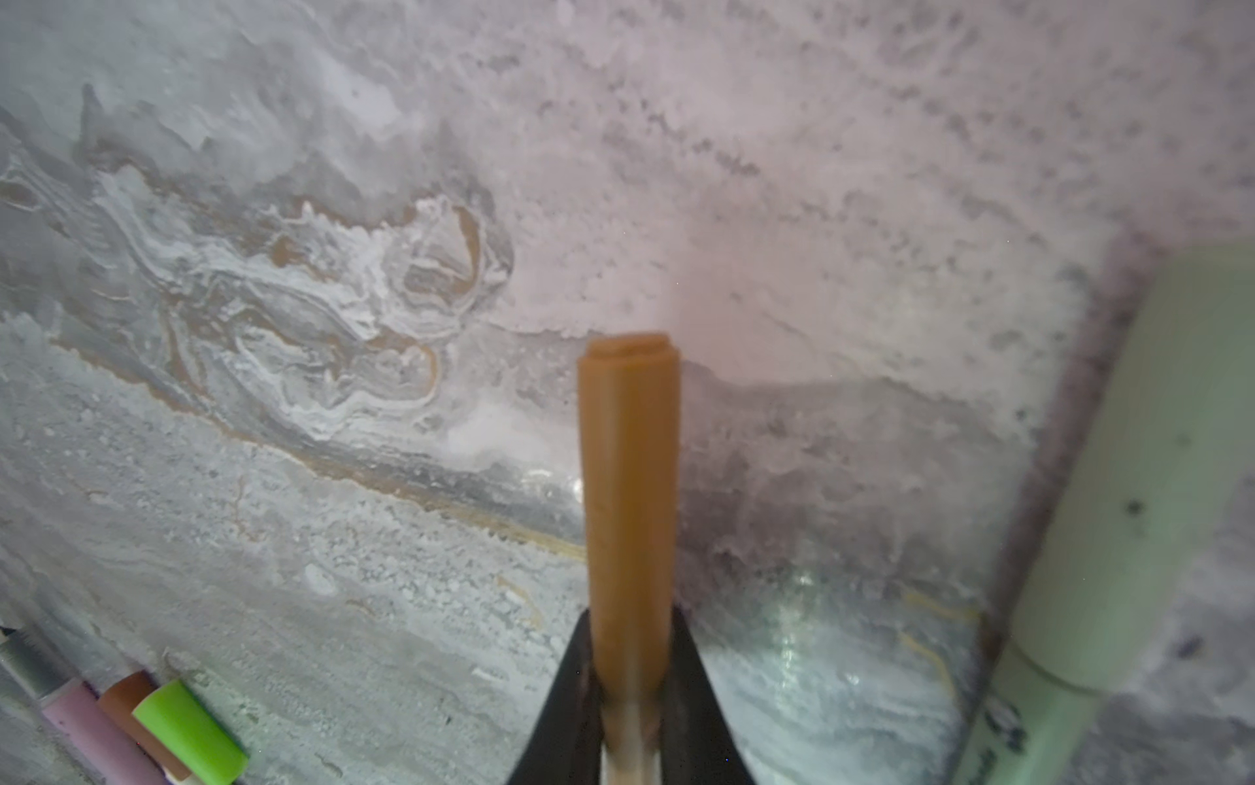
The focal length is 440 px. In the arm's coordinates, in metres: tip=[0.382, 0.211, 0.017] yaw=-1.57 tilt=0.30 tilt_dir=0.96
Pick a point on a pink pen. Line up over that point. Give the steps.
Pink pen: at (111, 748)
Going straight down, the gripper lands at: (630, 636)
Gap right in the picture ≈ -0.242 m
Gap up in the picture ≈ -0.128 m
Picture right, in the arm's axes = (cos(yaw), sin(yaw)) = (cos(-1.57), sin(-1.57)) = (0.001, -1.000)
Picture up, in the arm's axes = (-sin(yaw), cos(yaw)) = (1.000, 0.001)
Move = gap right * picture right + gap up * picture up = -0.242 * (0.001, -1.000) + (-0.128) * (1.000, 0.001) = (-0.128, 0.242) m
Goal = tip + move = (0.382, 0.211) + (-0.128, 0.242) = (0.254, 0.453) m
Length of the move = sqrt((-0.128)^2 + 0.242^2) = 0.274 m
Lined up before the move (within 0.02 m)? 0.274 >= 0.02, so no
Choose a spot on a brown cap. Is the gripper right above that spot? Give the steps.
Brown cap: at (124, 696)
Going straight down, the gripper lands at: (630, 636)
Gap right in the picture ≈ -0.191 m
Gap up in the picture ≈ -0.074 m
Picture right, in the arm's axes = (cos(yaw), sin(yaw)) = (cos(-1.57), sin(-1.57)) = (0.001, -1.000)
Picture up, in the arm's axes = (-sin(yaw), cos(yaw)) = (1.000, 0.001)
Move = gap right * picture right + gap up * picture up = -0.191 * (0.001, -1.000) + (-0.074) * (1.000, 0.001) = (-0.074, 0.191) m
Goal = tip + move = (0.382, 0.211) + (-0.074, 0.191) = (0.308, 0.402) m
Length of the move = sqrt((-0.074)^2 + 0.191^2) = 0.205 m
Lined up (within 0.02 m)? 0.205 >= 0.02, so no
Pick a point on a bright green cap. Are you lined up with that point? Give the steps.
Bright green cap: at (167, 712)
Going straight down, the gripper lands at: (630, 636)
Gap right in the picture ≈ -0.169 m
Gap up in the picture ≈ -0.074 m
Picture right, in the arm's axes = (cos(yaw), sin(yaw)) = (cos(-1.57), sin(-1.57)) = (0.001, -1.000)
Picture up, in the arm's axes = (-sin(yaw), cos(yaw)) = (1.000, 0.001)
Move = gap right * picture right + gap up * picture up = -0.169 * (0.001, -1.000) + (-0.074) * (1.000, 0.001) = (-0.074, 0.169) m
Goal = tip + move = (0.382, 0.211) + (-0.074, 0.169) = (0.308, 0.380) m
Length of the move = sqrt((-0.074)^2 + 0.169^2) = 0.184 m
Lined up (within 0.02 m)? 0.184 >= 0.02, so no
